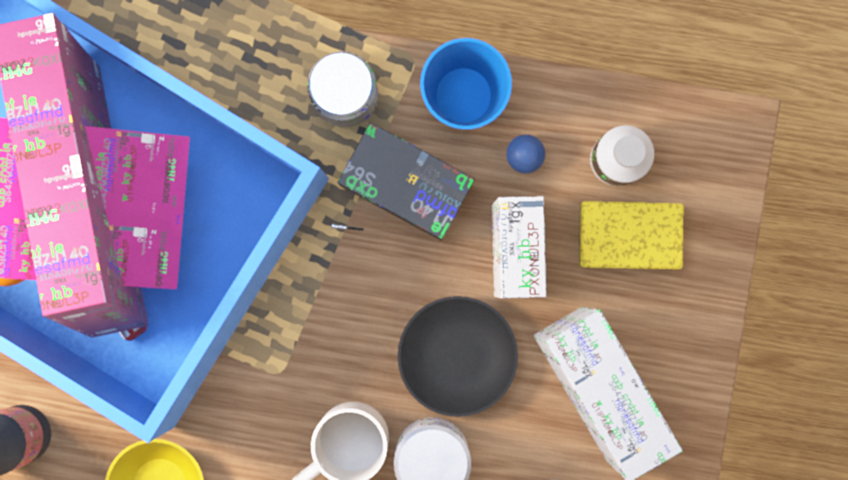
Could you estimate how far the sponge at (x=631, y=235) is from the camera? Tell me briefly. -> Around 179 centimetres.
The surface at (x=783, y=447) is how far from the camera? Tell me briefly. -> Looks like 263 centimetres.
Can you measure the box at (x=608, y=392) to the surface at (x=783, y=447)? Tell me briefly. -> Close to 108 centimetres.
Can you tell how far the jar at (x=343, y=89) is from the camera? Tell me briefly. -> Roughly 172 centimetres from the viewpoint.
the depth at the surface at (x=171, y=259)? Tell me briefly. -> The depth is 168 centimetres.
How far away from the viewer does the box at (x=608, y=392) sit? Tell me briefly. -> Estimated at 163 centimetres.
